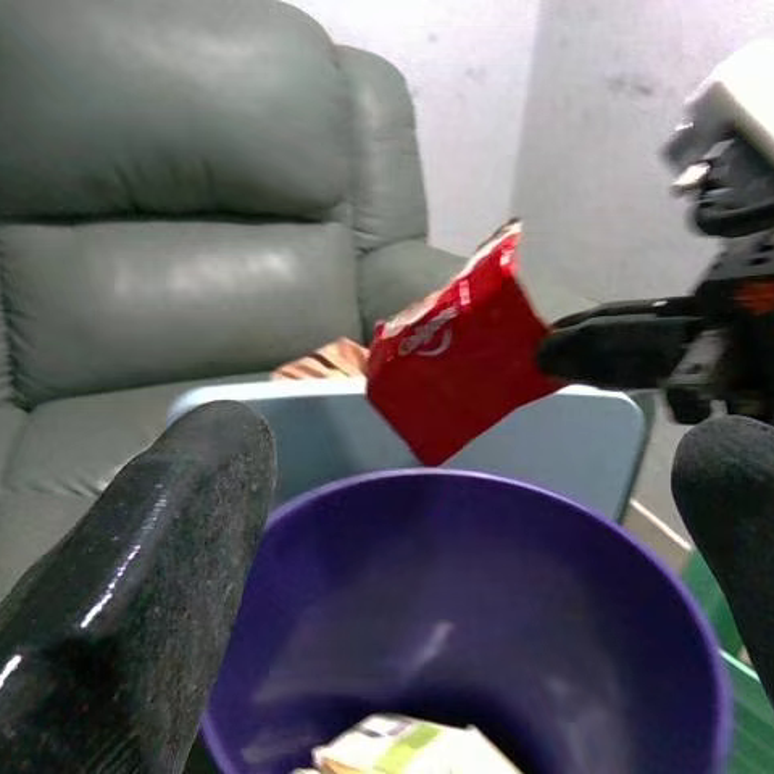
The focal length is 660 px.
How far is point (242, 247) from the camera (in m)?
0.977
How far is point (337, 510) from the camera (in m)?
0.463
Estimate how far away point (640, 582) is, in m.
0.422
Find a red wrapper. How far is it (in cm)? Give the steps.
Position in the image: (450, 363)
Endpoints: (430, 295), (517, 407)
Span in the image = sqrt((517 - 430)^2 + (407 - 295)^2) = 142 px
Real span ≈ 6.9 cm
Depth = focal length * real span / span in the image = 660 * 6.9 / 142 = 32.1 cm
